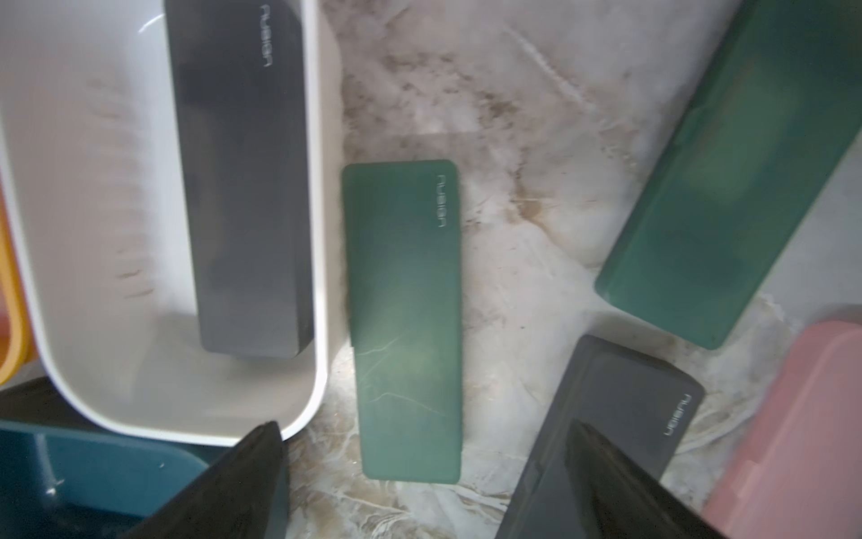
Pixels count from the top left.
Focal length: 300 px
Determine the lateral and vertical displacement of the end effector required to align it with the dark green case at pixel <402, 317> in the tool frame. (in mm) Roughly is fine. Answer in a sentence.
Go 15 mm left and 21 mm down.
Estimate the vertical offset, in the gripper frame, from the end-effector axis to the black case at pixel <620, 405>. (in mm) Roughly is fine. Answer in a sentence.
It's 65 mm down in the gripper's frame.
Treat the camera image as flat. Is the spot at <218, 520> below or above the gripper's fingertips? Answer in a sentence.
In the camera image, the spot at <218, 520> is below the gripper's fingertips.
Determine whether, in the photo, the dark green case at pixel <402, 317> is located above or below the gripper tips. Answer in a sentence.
The dark green case at pixel <402, 317> appears above the gripper tips in the photo.
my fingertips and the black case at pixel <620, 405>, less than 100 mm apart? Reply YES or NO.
NO.
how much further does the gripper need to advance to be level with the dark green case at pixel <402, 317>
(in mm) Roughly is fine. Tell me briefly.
Still 91 mm.
